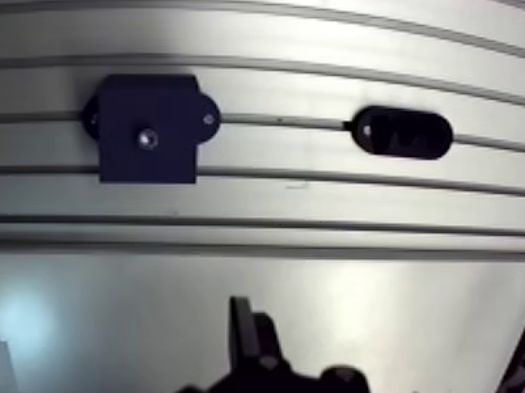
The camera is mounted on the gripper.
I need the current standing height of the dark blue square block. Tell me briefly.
It stands 8 centimeters high.
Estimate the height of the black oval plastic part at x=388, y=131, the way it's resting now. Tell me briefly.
It stands 3 centimeters high.
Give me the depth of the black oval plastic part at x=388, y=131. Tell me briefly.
41 centimeters, roughly.
